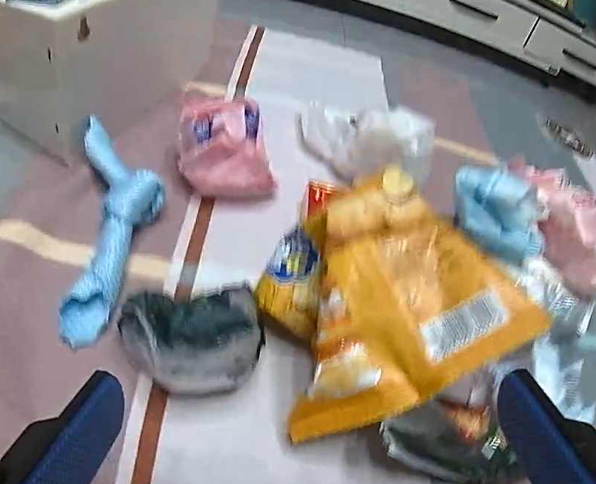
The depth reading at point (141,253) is 10.6 in.
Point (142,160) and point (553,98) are 81.6 in apart.
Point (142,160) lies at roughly 12.6 in from the camera.
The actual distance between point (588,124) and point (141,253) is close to 84.7 in.
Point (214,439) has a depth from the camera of 8.2 in.
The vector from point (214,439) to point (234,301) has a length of 2.9 in.
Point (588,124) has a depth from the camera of 69.3 in.
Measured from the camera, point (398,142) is 12.5 in away.
